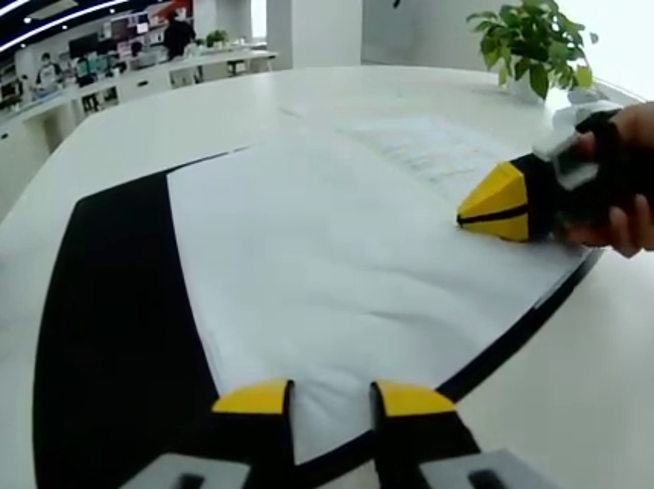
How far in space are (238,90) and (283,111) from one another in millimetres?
293

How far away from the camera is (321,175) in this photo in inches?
10.56

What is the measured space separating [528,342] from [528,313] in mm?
19

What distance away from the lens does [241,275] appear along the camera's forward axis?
0.178 metres

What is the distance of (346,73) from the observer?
0.840 m

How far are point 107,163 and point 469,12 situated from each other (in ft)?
9.928

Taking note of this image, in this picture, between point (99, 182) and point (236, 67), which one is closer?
point (99, 182)

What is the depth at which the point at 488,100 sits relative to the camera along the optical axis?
2.071 feet

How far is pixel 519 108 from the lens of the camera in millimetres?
599

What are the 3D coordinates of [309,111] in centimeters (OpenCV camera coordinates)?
(-2.8, -20.8, 47.1)

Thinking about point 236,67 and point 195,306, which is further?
point 236,67

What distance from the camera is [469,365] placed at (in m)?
0.130

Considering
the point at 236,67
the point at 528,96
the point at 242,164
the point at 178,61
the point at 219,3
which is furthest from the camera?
the point at 219,3

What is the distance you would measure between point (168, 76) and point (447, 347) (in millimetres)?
2350

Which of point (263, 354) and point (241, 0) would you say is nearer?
point (263, 354)

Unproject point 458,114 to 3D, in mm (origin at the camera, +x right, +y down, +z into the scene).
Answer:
(226, -223, 486)

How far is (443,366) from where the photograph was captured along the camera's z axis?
128mm

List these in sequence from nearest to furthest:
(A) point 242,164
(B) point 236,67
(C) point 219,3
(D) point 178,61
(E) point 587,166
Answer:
(E) point 587,166, (A) point 242,164, (D) point 178,61, (B) point 236,67, (C) point 219,3

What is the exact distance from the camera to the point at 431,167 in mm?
275

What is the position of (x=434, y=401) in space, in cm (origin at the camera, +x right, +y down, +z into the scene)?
(3.4, 5.1, 9.0)

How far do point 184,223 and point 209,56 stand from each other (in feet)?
8.854

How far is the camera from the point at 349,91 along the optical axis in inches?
23.74

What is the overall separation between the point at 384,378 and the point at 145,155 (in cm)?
38.3
